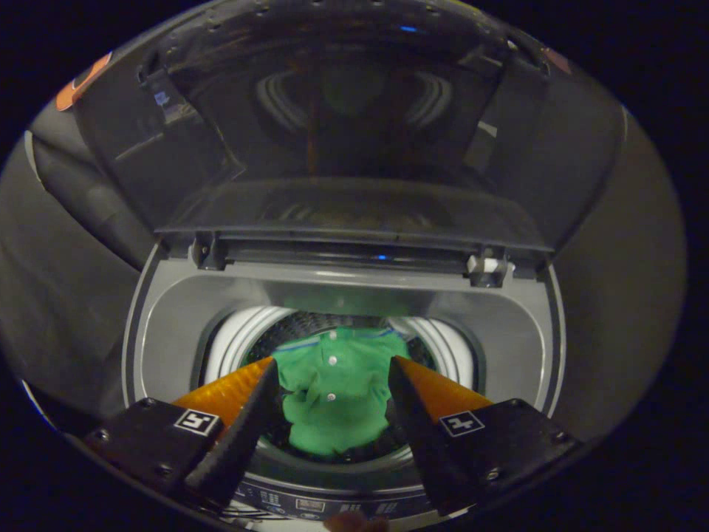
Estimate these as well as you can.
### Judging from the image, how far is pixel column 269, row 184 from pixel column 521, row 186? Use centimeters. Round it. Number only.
15

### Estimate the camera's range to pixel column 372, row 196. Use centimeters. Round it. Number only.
13

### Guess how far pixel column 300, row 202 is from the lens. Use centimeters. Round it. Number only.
14

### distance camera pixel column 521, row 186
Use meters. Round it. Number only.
0.11

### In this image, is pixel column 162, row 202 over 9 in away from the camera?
No

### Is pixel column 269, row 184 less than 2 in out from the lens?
No

